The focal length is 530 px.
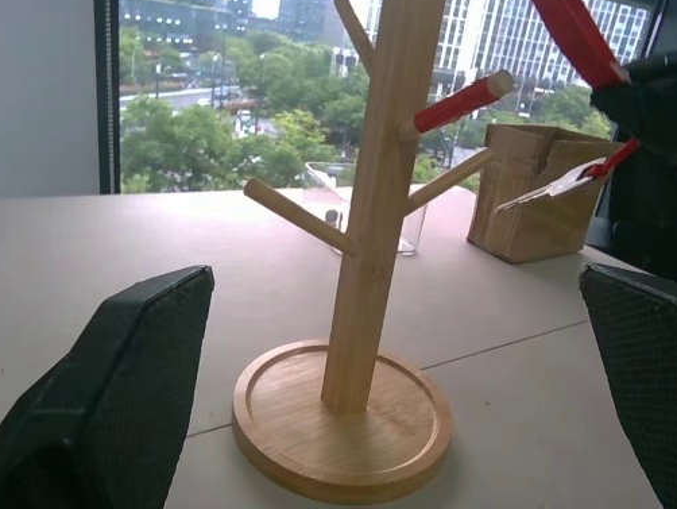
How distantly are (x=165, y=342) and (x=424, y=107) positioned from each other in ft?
0.608

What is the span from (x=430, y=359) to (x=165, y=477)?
1.137 ft

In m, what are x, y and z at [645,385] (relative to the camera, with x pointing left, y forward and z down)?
(-0.047, 0.079, 0.020)

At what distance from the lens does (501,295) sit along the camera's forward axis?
0.543m

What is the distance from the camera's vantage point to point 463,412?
13.94 inches

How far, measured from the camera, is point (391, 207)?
24.8cm

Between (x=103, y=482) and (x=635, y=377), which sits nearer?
(x=103, y=482)

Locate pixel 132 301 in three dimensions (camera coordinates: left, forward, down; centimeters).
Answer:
(3.0, 7.8, 0.7)

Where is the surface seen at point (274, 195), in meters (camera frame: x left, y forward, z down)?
(0.025, 0.212, -0.024)

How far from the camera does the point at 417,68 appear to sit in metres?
0.224

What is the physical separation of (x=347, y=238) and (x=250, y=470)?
0.133 metres

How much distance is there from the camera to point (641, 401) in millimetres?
80

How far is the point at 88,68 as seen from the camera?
779 mm

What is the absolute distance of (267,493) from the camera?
26.5cm

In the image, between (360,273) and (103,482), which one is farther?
(360,273)

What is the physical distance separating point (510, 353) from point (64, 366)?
1.354 ft

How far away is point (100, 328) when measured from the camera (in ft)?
0.237

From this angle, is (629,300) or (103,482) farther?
(629,300)

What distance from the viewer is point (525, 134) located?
1.894ft

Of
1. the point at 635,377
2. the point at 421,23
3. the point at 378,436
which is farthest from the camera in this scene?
the point at 378,436

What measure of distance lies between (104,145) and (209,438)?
67.1 centimetres

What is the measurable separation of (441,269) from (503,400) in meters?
0.237

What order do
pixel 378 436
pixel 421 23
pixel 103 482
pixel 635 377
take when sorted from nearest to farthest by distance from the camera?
pixel 103 482, pixel 635 377, pixel 421 23, pixel 378 436
